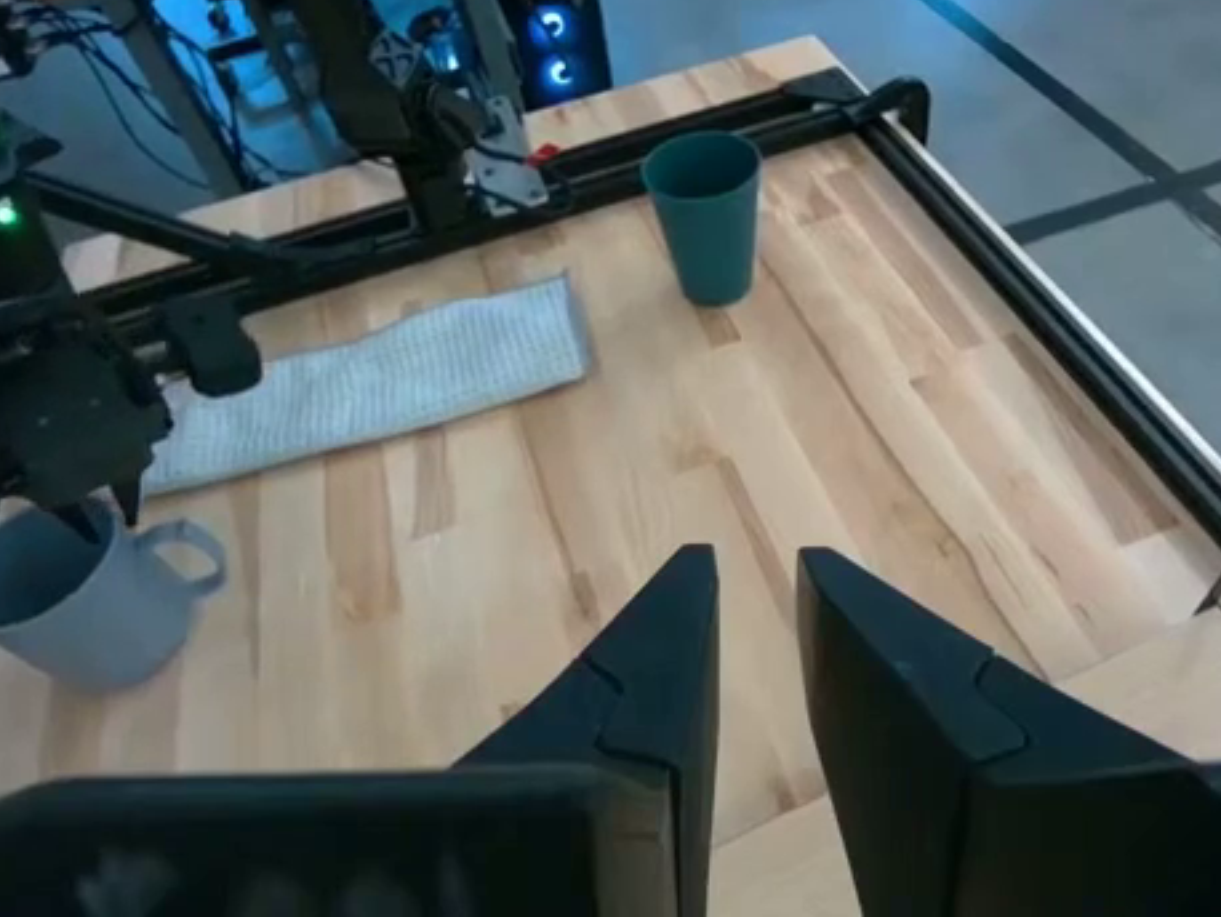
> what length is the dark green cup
123 mm.
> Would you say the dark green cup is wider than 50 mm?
Yes.
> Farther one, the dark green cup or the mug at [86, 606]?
The dark green cup.
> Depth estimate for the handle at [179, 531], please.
508 mm.
